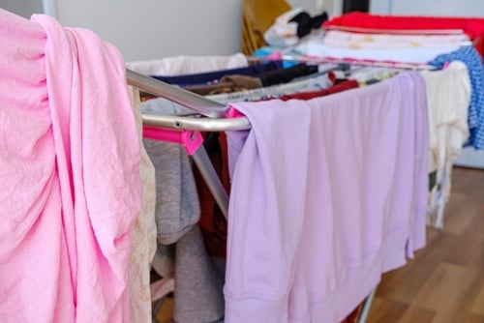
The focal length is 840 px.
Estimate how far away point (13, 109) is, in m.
1.588
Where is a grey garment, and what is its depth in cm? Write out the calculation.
Location: (172, 180)
Opposite edges: (161, 101), (178, 238)
Size in pixels = √((178 - 161)² + (238 - 101)²) = 138 px
True size ≈ 33.3 cm
Distance from the camera = focal length · true size / size in pixels = 840 · 33.3 / 138 = 202.7 cm
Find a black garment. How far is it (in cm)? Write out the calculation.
Location: (286, 73)
Opposite edges: (255, 76), (317, 67)
Size in pixels = √((317 - 255)² + (76 - 67)²) = 63 px
True size ≈ 20.3 cm
Distance from the camera = focal length · true size / size in pixels = 840 · 20.3 / 63 = 270.7 cm
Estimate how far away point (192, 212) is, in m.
2.054
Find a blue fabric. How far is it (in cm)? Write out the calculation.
Location: (219, 74)
Opposite edges: (152, 76), (282, 65)
Size in pixels = √((282 - 152)² + (76 - 65)²) = 130 px
True size ≈ 41.4 cm
Distance from the camera = focal length · true size / size in pixels = 840 · 41.4 / 130 = 267.5 cm
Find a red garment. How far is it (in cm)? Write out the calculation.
Location: (207, 200)
Opposite edges: (212, 255), (215, 132)
Size in pixels = √((215 - 212)² + (255 - 132)²) = 123 px
True size ≈ 31.2 cm
Distance from the camera = focal length · true size / size in pixels = 840 · 31.2 / 123 = 213.1 cm
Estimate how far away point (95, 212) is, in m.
1.635
